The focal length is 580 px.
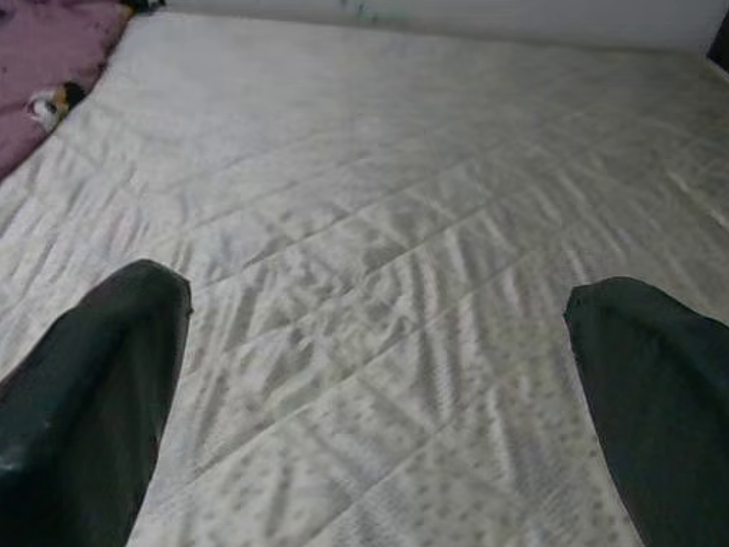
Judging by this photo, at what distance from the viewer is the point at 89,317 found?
0.244 ft

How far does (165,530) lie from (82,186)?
0.49m

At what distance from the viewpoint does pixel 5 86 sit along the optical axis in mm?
857

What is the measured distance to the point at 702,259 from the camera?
77.5cm

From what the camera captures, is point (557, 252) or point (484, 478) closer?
point (484, 478)

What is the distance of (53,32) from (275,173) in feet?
1.84

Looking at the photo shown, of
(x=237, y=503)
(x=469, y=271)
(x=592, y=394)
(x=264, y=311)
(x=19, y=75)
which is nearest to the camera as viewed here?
(x=592, y=394)

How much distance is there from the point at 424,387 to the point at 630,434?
1.580 feet

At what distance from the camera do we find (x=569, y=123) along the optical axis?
1.03 m

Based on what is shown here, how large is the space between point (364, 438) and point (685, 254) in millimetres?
524

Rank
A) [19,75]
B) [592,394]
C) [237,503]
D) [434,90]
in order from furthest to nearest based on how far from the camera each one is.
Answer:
[434,90]
[19,75]
[237,503]
[592,394]

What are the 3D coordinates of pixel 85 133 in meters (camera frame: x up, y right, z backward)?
(0.207, -0.414, -0.838)

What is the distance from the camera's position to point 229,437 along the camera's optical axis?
1.620 feet

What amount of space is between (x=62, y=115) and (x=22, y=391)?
943mm

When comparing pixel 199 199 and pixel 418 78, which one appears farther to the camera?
pixel 418 78

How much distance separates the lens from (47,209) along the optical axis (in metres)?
0.70

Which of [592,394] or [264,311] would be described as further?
[264,311]

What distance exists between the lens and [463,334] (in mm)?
618

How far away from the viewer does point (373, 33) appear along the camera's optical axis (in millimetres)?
1273

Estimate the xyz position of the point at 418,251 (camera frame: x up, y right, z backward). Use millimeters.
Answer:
(27, 66, -717)

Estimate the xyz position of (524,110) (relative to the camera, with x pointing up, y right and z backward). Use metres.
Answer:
(0.291, 0.286, -1.056)

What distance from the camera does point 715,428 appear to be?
6.8 cm

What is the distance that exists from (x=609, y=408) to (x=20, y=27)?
3.985ft
